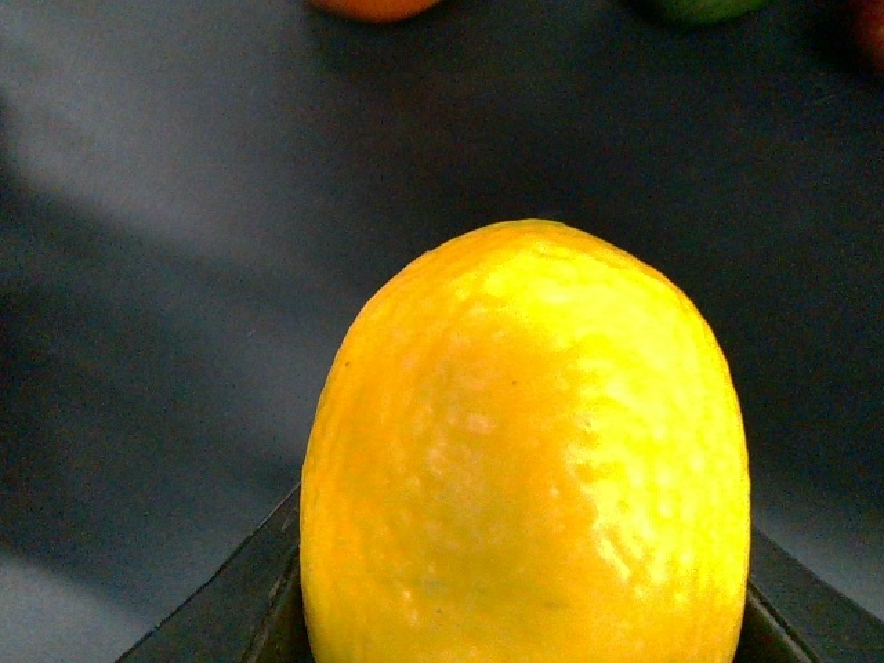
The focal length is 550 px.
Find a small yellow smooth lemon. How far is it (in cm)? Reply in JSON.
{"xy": [525, 456], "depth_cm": 6.0}
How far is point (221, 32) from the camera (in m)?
0.191
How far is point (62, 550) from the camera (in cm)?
15.6
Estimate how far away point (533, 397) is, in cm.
6.1
